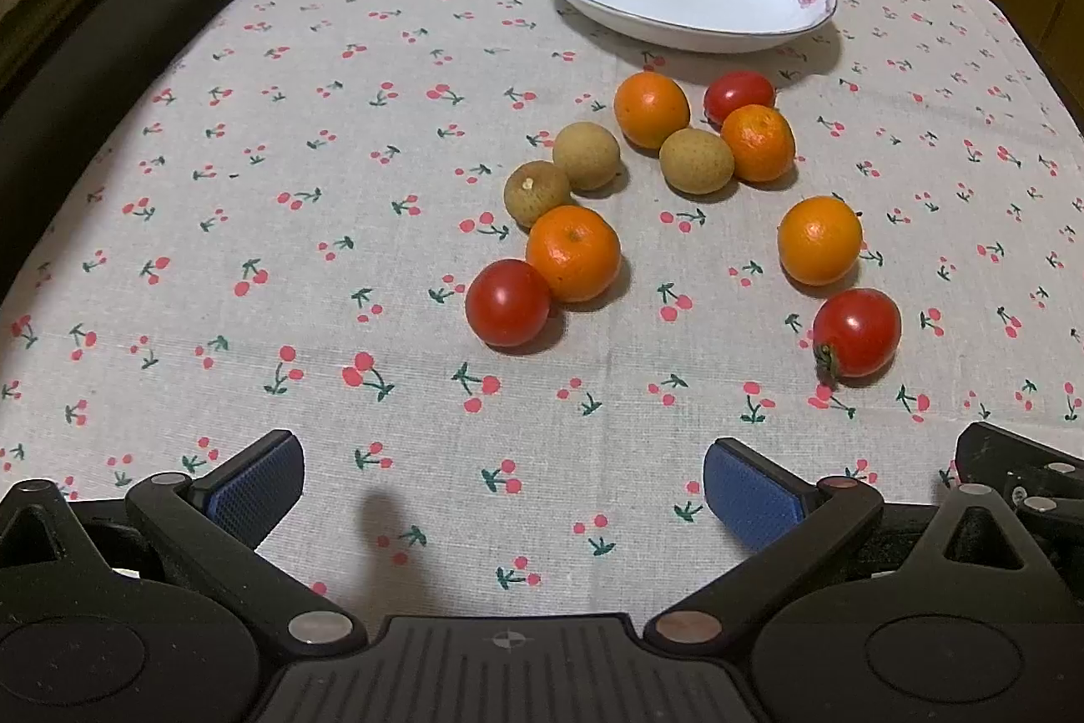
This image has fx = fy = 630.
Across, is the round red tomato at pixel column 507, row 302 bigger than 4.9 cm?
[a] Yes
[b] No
b
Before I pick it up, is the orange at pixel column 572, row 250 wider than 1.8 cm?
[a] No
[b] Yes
b
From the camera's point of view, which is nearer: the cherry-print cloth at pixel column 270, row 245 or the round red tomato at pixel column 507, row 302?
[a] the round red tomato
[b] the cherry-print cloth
a
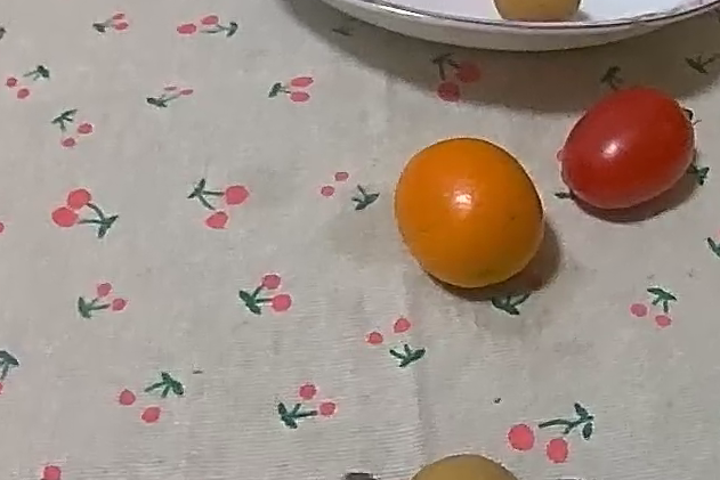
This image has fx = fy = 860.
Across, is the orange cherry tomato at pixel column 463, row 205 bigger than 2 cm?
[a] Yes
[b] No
a
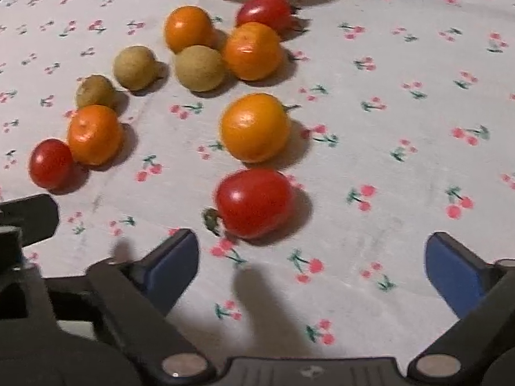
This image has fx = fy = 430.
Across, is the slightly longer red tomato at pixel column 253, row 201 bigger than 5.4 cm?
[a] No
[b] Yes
a
